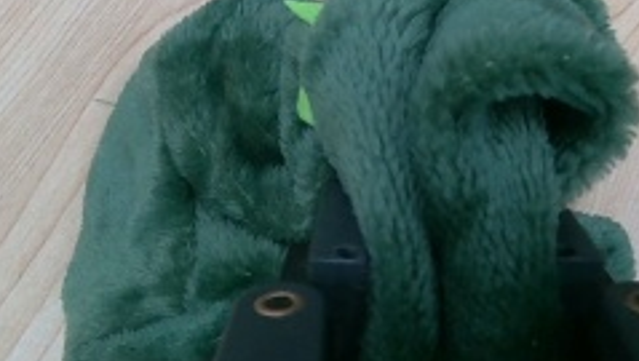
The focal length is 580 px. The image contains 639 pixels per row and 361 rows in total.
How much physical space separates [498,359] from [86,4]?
17.6 cm

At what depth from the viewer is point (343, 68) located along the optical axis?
89 millimetres

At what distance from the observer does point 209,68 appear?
0.14 meters

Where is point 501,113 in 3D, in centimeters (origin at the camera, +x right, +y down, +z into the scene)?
(2.6, -1.0, 8.0)

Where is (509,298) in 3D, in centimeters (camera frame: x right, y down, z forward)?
(2.6, 1.6, 7.7)

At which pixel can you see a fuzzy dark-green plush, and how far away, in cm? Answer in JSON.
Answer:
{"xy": [445, 100], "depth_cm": 8.0}

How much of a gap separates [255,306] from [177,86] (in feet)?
0.27

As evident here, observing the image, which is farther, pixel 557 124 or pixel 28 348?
pixel 28 348

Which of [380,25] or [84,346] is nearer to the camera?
[380,25]

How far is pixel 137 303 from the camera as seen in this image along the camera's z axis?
13.9cm

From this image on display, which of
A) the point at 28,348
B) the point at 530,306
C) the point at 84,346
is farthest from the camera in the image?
the point at 28,348

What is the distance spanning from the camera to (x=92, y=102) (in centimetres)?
19.0

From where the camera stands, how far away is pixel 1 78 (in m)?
0.19

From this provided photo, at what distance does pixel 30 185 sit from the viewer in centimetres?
18.6

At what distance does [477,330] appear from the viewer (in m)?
0.08

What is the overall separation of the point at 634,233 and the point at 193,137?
0.423 ft

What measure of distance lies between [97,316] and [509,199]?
0.10 meters

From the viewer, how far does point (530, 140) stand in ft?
0.26
